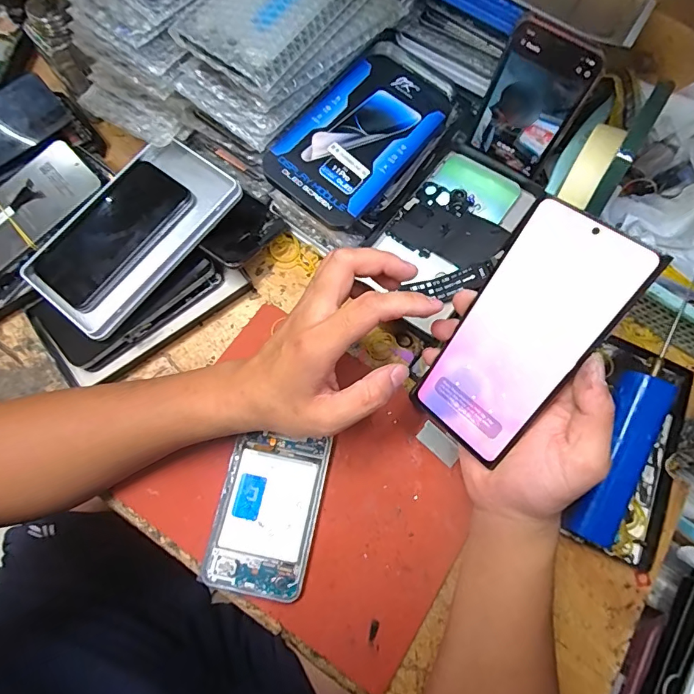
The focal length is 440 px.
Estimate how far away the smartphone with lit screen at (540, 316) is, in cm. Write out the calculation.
Opposite edges: (608, 226), (441, 426)
Actual span across the line of sight ≈ 16.6 cm
Span in the image = √((608 - 441)² + (426 - 226)²) = 261 px
Distance from the camera = focal length · actual span / span in the image = 440 · 16.6 / 261 = 28.0 cm
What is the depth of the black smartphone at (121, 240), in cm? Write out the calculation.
Opposite edges: (167, 173), (52, 290)
Actual span across the line of sight ≈ 14.6 cm
Span in the image = √((167 - 52)² + (290 - 173)²) = 164 px
Distance from the camera = focal length · actual span / span in the image = 440 · 14.6 / 164 = 39.2 cm
